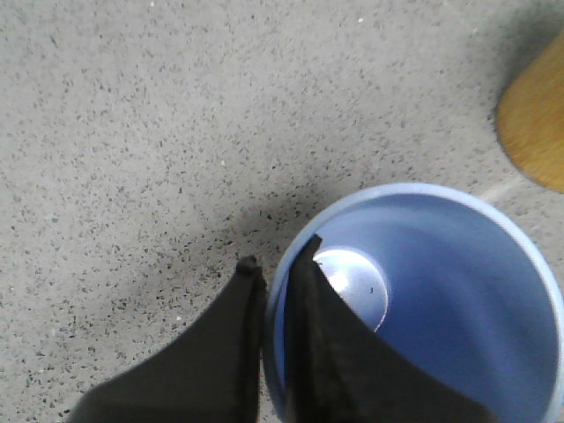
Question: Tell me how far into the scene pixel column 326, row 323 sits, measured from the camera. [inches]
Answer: 3.3

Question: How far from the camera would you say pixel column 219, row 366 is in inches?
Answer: 2.7

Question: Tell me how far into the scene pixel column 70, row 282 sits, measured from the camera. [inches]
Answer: 9.3

